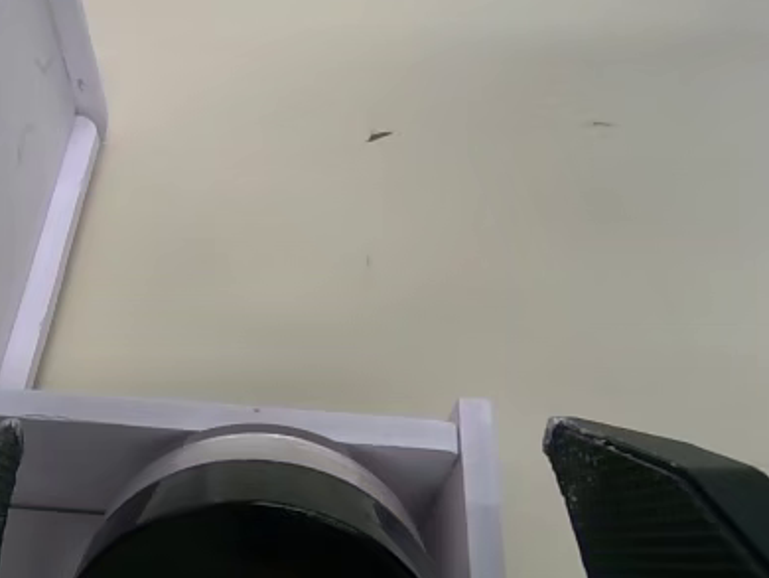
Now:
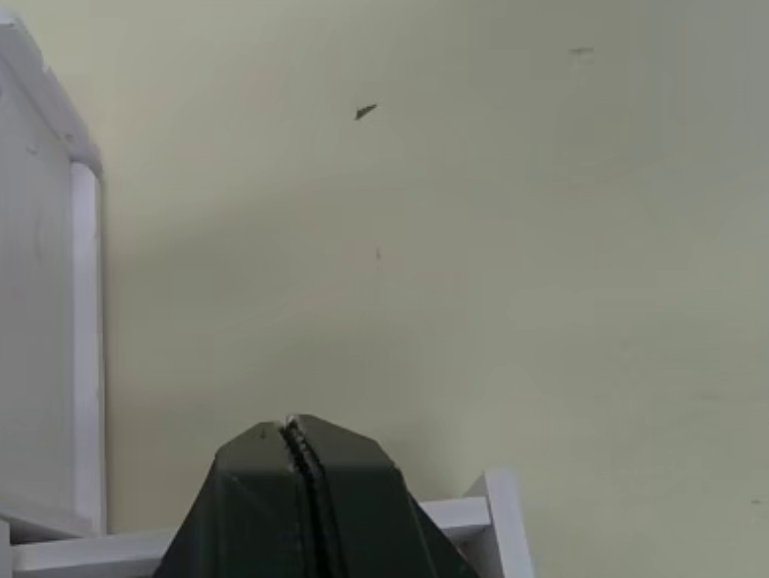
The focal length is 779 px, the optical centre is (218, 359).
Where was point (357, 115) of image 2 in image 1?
[370, 138]
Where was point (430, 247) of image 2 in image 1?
[421, 264]
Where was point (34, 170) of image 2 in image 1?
[38, 82]
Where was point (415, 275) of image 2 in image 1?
[400, 286]
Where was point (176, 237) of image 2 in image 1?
[163, 212]
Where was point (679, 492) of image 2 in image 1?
hidden
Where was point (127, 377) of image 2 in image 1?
[75, 331]
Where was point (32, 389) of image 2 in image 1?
out of view
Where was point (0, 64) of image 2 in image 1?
out of view
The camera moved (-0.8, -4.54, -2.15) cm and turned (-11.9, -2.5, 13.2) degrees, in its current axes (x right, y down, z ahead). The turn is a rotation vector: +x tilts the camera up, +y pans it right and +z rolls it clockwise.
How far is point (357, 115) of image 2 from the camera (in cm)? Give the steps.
Match in image 1: (370, 138)
Lens distortion: small
Corrected for the turn = (370, 138) rotated by (11.9, 2.5, -13.2) degrees = (341, -89)
Shift in y = -89 - 115 = -204 px
Pixels from centre = -89 - 359 = -448 px
Depth = (focal length · move down - pixels from centre · move ahead) / shift = (779 · (-4.54) - (-448) · (-2.15)) / (-204) = (-3536.66 - 963.2) / (-204) = -4499.86 / (-204) = 22.1 cm
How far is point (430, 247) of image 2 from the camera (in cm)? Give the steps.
Match in image 1: (421, 264)
Lens distortion: small
Corrected for the turn = (421, 264) rotated by (11.9, 2.5, -13.2) degrees = (421, 40)
Shift in y = 40 - 247 = -207 px
Pixels from centre = 40 - 359 = -319 px
Depth = (focal length · move down - pixels from centre · move ahead) / shift = (779 · (-4.54) - (-319) · (-2.15)) / (-207) = (-3536.66 - 685.85) / (-207) = -4222.51 / (-207) = 20.4 cm
